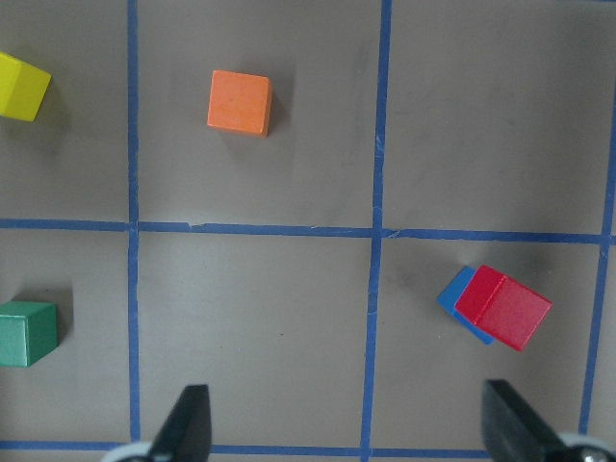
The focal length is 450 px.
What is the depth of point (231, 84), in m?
0.390
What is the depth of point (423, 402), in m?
0.479
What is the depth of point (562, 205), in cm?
45.6
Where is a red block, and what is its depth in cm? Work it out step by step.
Position in the image: (495, 302)
Endpoints: (487, 332), (518, 282)
Size in pixels = sqrt((518 - 487)**2 + (332 - 282)**2) = 59 px
Actual size ~ 4.8 cm
Distance from the camera = focal length * actual size / size in pixels = 450 * 4.8 / 59 = 36.6 cm
